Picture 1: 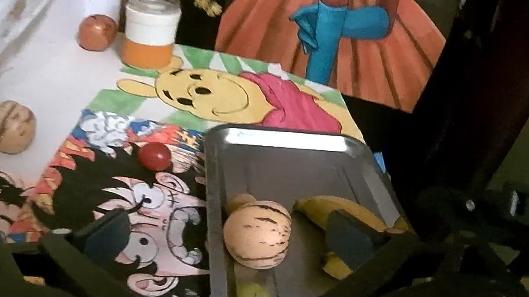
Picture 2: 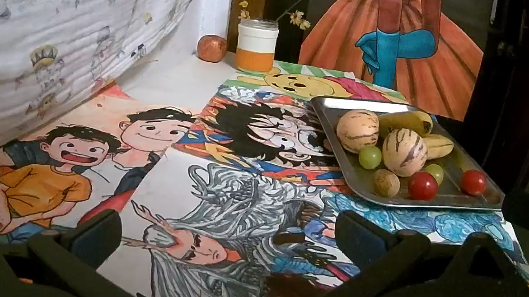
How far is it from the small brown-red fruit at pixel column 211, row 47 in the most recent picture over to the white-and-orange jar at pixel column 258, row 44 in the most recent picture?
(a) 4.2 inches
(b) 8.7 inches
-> (a)
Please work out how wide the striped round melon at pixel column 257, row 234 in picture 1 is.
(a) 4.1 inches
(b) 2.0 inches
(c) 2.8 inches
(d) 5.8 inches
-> (b)
